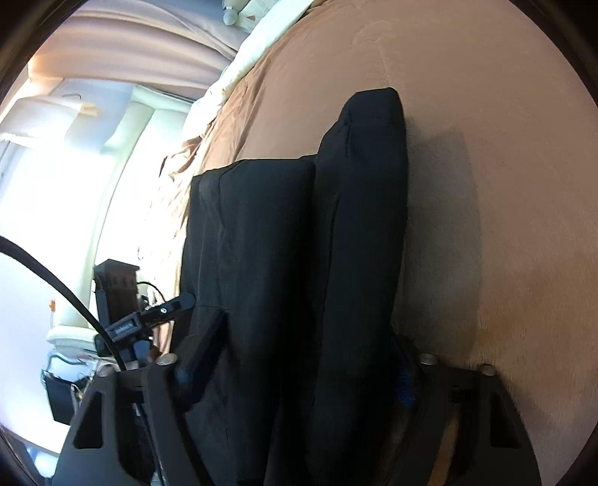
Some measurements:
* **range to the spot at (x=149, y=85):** 1.043 meters
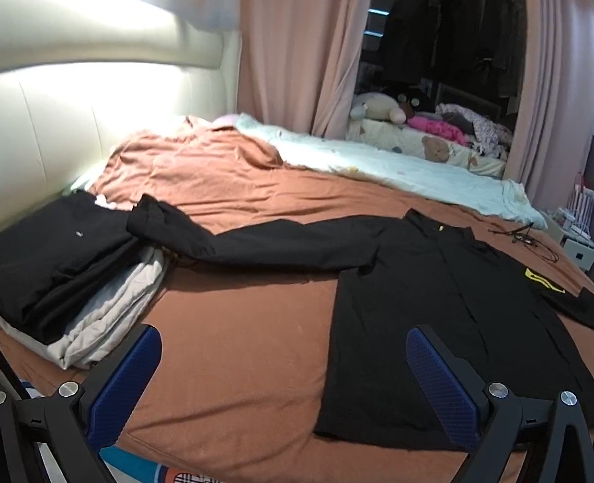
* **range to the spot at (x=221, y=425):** 0.255 meters
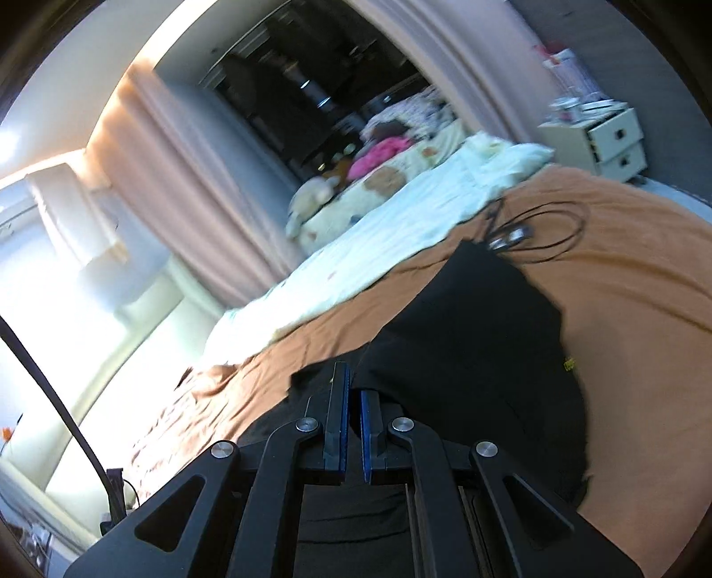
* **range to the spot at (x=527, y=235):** 0.408 meters
